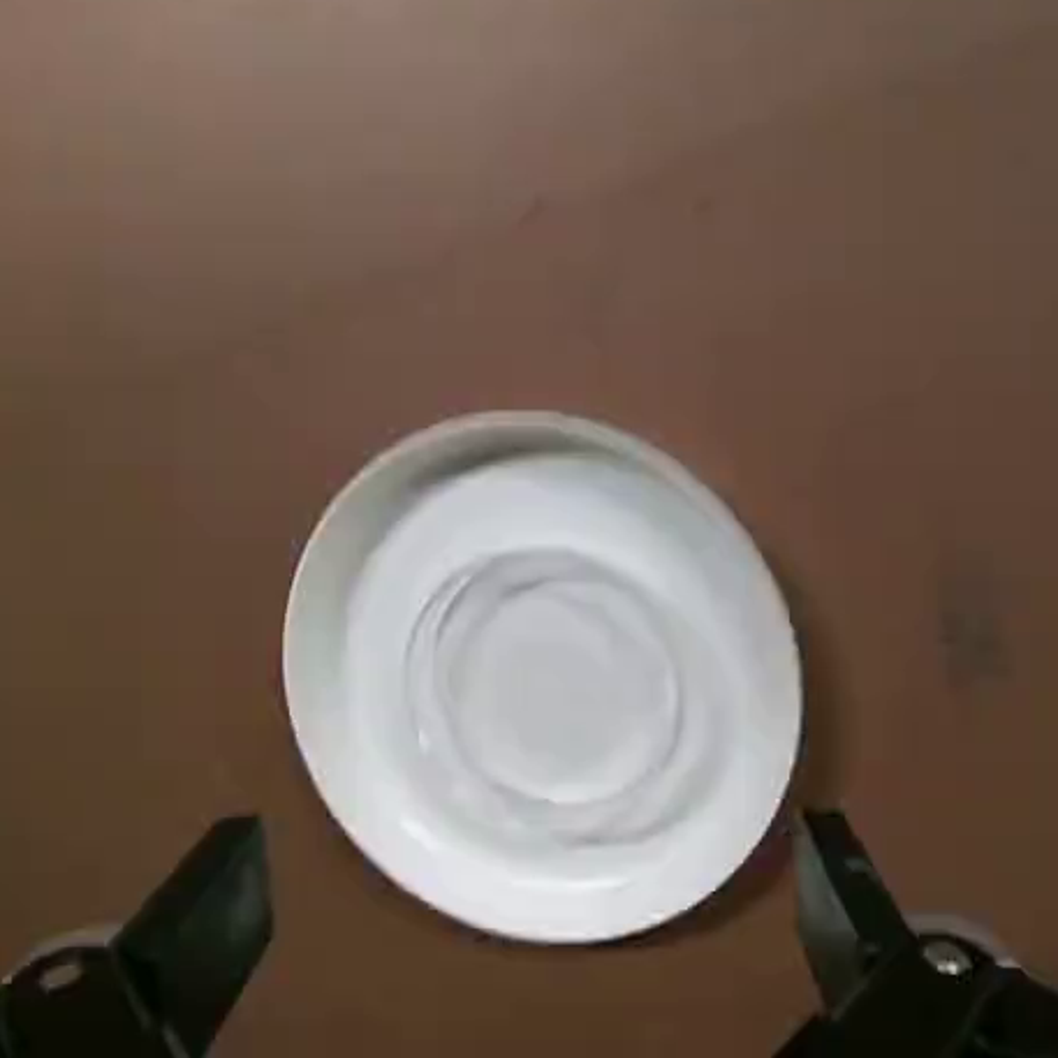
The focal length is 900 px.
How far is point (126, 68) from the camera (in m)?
0.339
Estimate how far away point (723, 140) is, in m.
0.287
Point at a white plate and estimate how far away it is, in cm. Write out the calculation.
Location: (542, 674)
Endpoints: (349, 484), (733, 869)
Apparent span = √((733 - 349)² + (869 - 484)²) = 544 px
Real span ≈ 18.6 cm
Distance = focal length × real span / apparent span = 900 × 18.6 / 544 = 30.8 cm
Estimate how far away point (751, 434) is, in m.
0.296
